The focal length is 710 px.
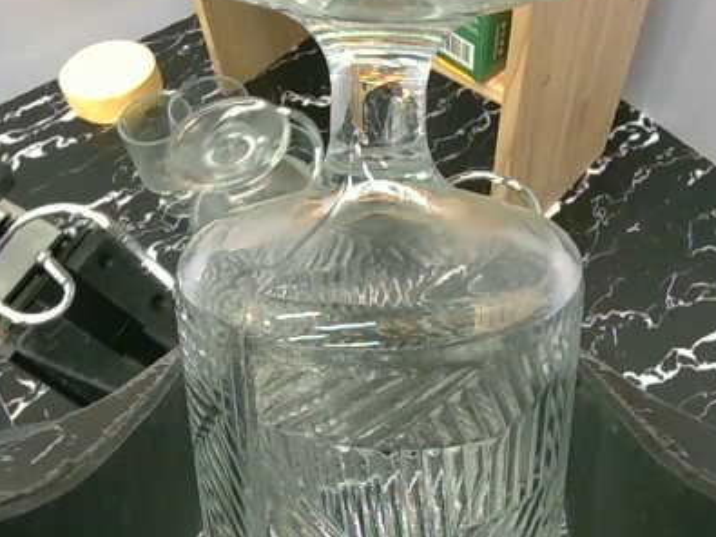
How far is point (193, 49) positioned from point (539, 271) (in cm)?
86.8

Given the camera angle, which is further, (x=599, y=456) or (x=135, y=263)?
(x=135, y=263)

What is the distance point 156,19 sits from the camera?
0.958m

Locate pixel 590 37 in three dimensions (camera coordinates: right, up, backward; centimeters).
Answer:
(18.0, 17.9, -54.0)

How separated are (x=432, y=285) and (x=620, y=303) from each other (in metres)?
0.598

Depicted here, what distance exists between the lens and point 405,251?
0.102 m

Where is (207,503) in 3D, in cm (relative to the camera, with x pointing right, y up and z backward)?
(-2.5, -3.9, -11.9)

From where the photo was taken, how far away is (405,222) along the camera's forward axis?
4.15 inches

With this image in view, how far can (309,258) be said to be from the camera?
0.337ft

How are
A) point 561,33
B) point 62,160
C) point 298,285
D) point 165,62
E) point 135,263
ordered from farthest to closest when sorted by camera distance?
point 165,62
point 62,160
point 561,33
point 135,263
point 298,285

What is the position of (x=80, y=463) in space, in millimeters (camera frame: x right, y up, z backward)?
(-33, -24, -87)

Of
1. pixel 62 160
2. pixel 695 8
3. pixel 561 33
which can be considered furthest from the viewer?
pixel 62 160

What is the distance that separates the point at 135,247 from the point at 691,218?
568 millimetres

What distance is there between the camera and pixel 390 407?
9.6 centimetres

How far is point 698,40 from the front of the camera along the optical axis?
665 millimetres

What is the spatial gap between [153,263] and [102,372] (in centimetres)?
5.6

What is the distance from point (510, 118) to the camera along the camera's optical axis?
52.1 centimetres

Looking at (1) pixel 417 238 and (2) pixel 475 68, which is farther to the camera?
(2) pixel 475 68

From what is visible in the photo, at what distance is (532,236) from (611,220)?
635mm

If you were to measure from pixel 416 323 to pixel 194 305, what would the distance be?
34 millimetres

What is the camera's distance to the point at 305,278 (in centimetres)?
10.0

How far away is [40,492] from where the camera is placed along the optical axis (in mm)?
77

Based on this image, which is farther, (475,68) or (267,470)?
(475,68)
